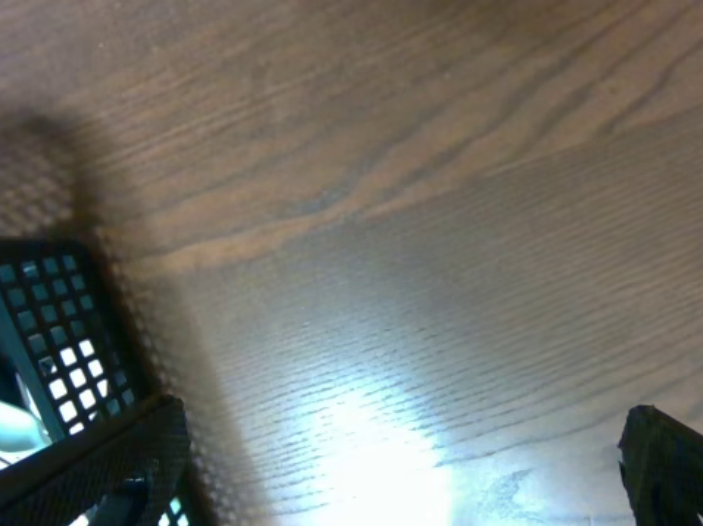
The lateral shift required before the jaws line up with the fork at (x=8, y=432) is 0.238 meters left.
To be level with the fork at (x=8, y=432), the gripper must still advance 0.143 meters.
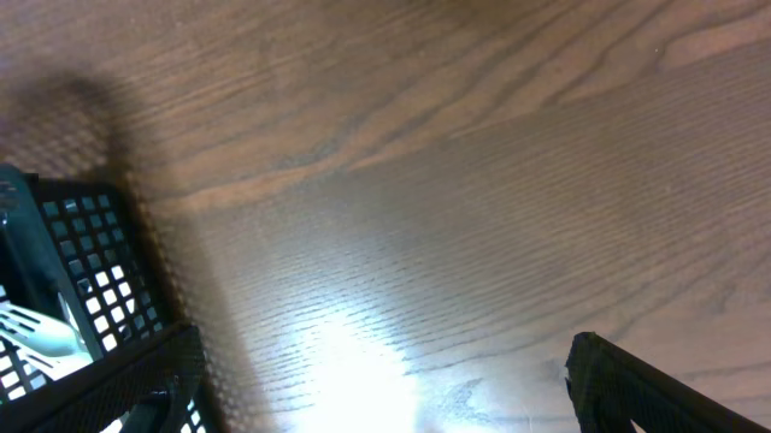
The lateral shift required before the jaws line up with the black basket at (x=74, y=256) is 0.178 meters left.
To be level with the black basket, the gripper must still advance 0.119 meters.
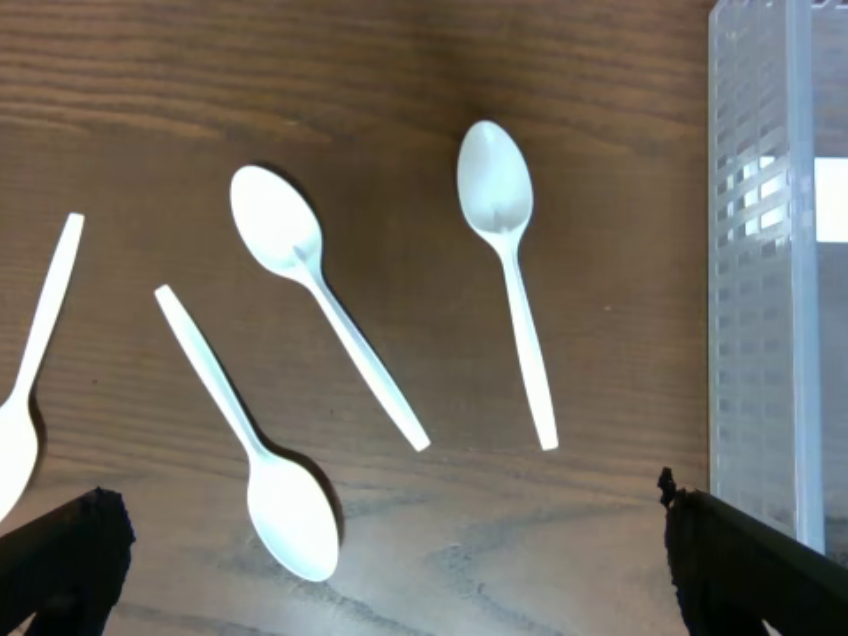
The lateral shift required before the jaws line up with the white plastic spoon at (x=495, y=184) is 0.053 meters right.
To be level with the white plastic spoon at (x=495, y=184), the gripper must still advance 0.224 meters.
